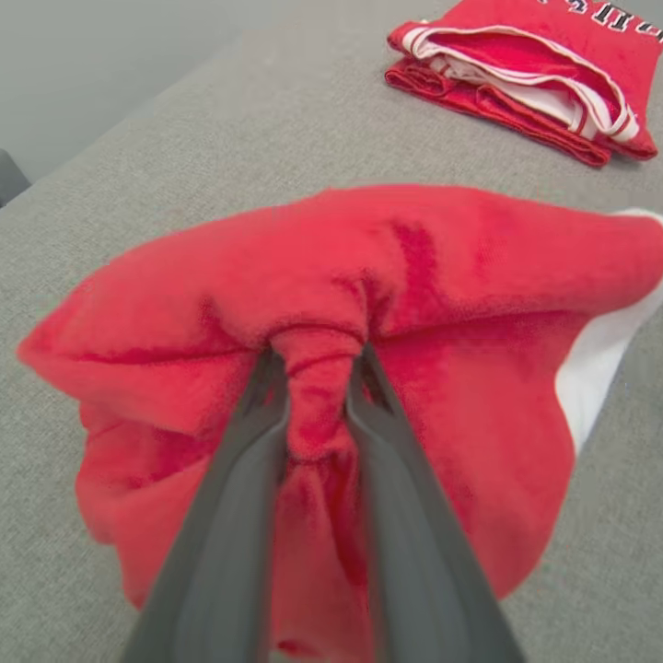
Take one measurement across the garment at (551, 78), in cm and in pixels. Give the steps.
Real size ~ 18.2 cm
Endpoints: (396, 64), (649, 88)
Size in the image = sqrt((649 - 396)**2 + (88 - 64)**2) = 254 px
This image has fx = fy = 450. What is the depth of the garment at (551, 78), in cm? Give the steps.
Depth = focal length * real size / size in the image = 450 * 18.2 / 254 = 32.2 cm
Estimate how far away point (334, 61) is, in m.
0.353
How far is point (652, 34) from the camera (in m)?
0.337
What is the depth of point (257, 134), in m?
0.307
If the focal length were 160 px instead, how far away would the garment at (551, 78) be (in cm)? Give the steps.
Depth = focal length * real size / size in the image = 160 * 18.2 / 254 = 11.5 cm
